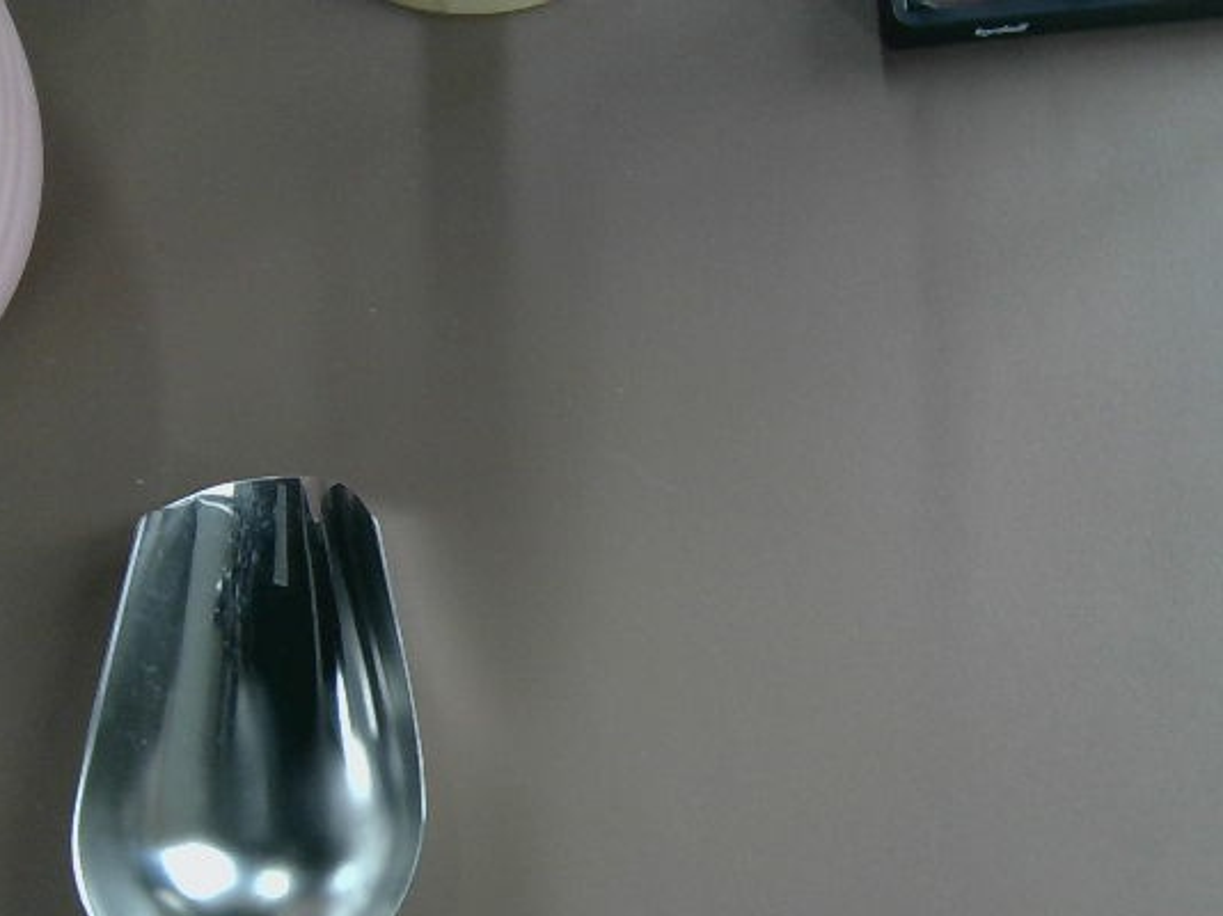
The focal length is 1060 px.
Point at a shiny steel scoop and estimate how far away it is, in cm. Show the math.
Pixel: (243, 756)
Endpoints: (82, 758), (424, 815)
Apparent span = sqrt((424 - 82)**2 + (815 - 758)**2) = 347 px
Actual span ~ 9.5 cm
Depth = focal length * actual span / apparent span = 1060 * 9.5 / 347 = 29.0 cm
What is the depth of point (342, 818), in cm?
30.2
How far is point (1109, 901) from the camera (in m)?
0.336
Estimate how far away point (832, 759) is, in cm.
33.3
